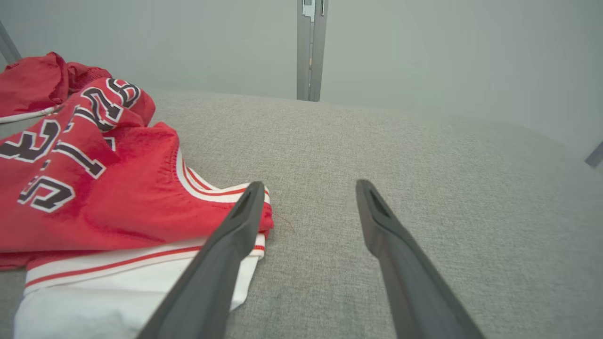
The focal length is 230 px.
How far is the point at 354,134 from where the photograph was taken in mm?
312

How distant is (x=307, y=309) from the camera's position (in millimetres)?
151

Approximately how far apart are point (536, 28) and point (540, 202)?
57.9 cm

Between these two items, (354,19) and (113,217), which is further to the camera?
(354,19)

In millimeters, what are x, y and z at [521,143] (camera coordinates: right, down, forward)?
(318, -37, 325)

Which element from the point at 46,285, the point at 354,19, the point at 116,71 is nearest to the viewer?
the point at 46,285

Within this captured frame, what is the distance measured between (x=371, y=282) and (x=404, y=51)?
63.7 centimetres

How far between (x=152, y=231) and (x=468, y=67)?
2.549 feet

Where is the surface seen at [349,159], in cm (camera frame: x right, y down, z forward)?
(5.5, -1.1, 26.5)

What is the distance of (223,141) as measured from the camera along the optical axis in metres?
0.283

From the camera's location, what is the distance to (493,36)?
1.826 feet

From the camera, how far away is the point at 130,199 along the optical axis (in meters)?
0.162

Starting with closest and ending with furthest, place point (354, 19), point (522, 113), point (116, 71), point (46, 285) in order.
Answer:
point (46, 285) → point (354, 19) → point (522, 113) → point (116, 71)

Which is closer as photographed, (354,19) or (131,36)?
(354,19)

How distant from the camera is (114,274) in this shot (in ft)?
0.515

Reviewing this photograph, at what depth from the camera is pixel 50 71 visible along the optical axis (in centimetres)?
36.9

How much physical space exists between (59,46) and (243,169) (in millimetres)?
965

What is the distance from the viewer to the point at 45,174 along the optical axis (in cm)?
15.7

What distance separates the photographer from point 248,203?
92 mm

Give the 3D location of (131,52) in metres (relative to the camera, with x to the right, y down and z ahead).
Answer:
(-0.528, -0.366, 0.707)

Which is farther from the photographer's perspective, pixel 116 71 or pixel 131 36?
pixel 116 71

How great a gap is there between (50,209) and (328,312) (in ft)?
0.645

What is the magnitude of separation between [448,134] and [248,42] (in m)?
0.567
